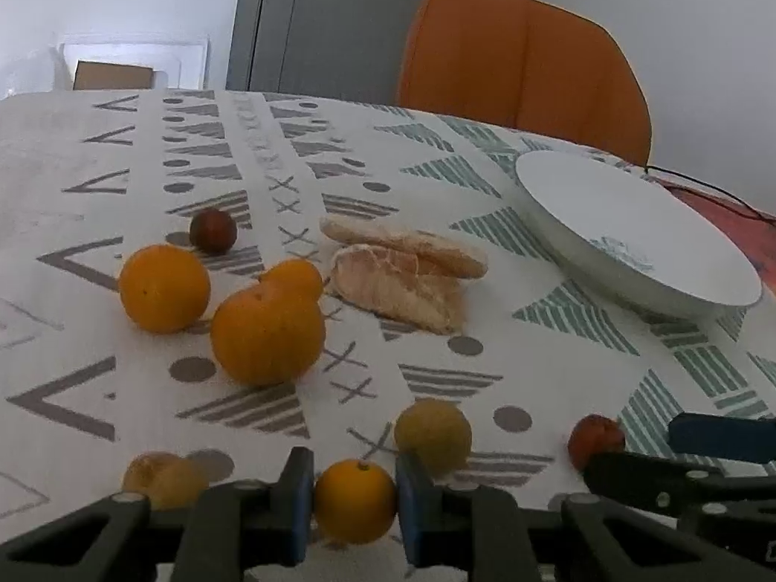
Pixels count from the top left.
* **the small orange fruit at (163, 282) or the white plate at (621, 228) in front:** The small orange fruit
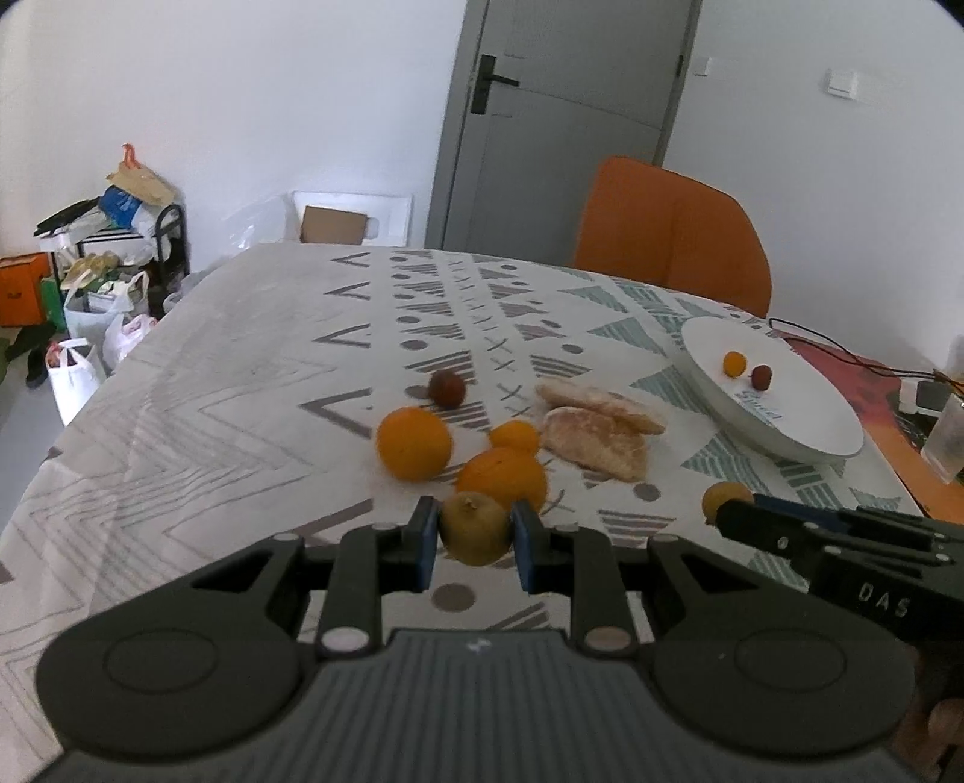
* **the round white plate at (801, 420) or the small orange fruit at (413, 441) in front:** The small orange fruit
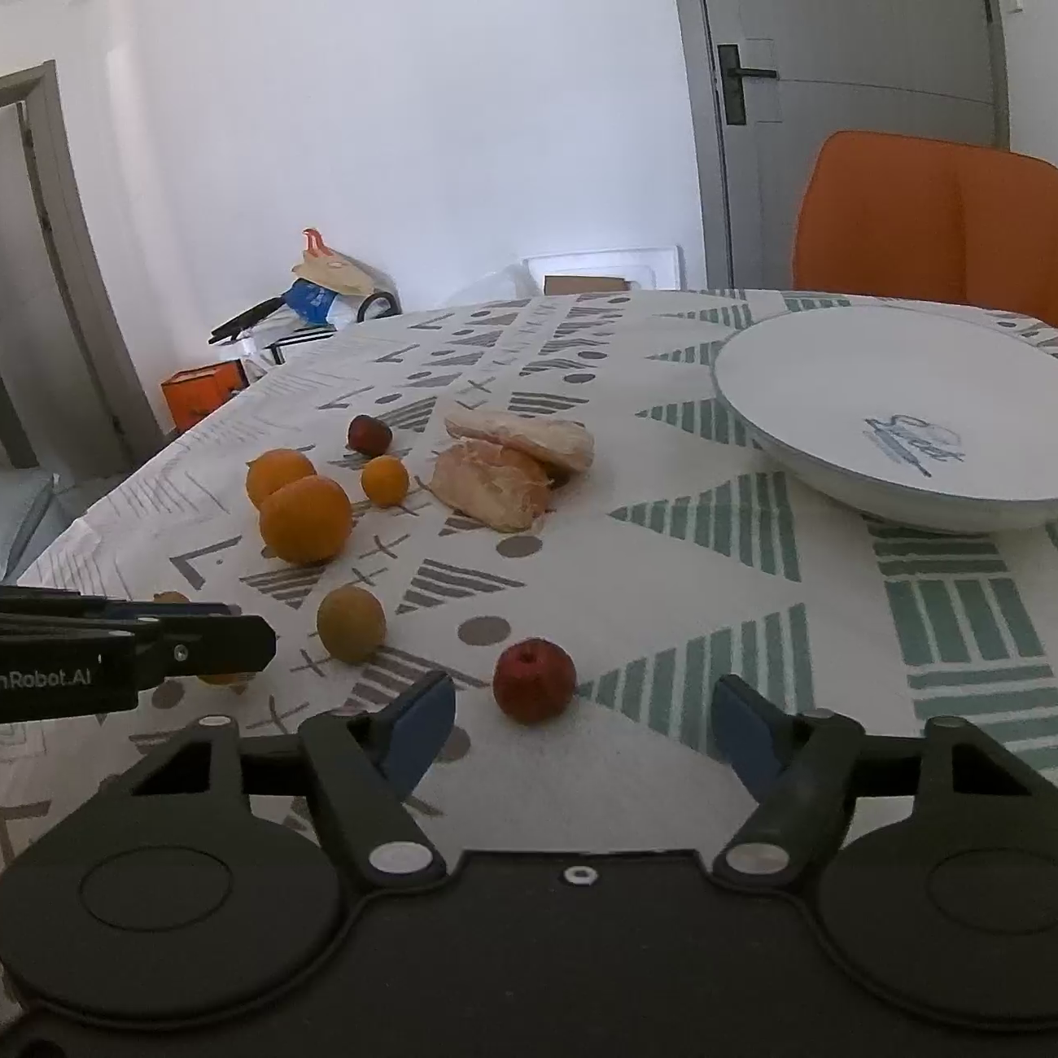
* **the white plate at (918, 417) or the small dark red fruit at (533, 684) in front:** The small dark red fruit
